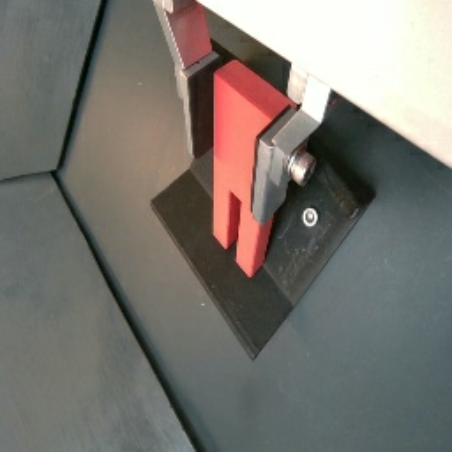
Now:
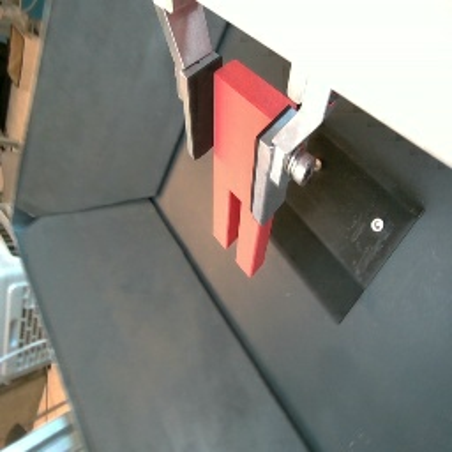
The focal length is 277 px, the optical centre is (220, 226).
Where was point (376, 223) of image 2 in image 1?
[309, 214]
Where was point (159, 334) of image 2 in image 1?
[46, 352]
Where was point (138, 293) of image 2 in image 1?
[24, 298]
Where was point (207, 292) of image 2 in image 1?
[115, 294]
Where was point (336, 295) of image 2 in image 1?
[252, 317]
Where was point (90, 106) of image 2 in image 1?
out of view
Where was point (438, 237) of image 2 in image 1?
[392, 238]
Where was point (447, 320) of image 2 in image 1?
[399, 357]
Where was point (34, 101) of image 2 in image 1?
out of view
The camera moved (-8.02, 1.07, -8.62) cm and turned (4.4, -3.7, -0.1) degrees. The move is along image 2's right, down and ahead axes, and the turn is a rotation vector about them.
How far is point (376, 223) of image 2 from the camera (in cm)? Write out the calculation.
In image 1: (309, 214)
Lens distortion: small
Corrected for the turn = (309, 214) rotated by (-4.4, 3.7, 0.1) degrees = (329, 235)
Disparity in x = 329 - 376 = -47 px
Pixels from centre = 329 - 220 = 109 px
Depth = (focal length * move right - pixels from centre * move ahead) / disparity = (277 * (-8.02) - 109 * (-8.62)) / (-47) = (-2221.54 - (-939.58)) / (-47) = -1281.96 / (-47) = 27.3 cm
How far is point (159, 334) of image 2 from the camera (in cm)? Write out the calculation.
In image 1: (46, 352)
Lens distortion: small, but non-square pixels can throw off triangulation
Depth ~ 37.3 cm
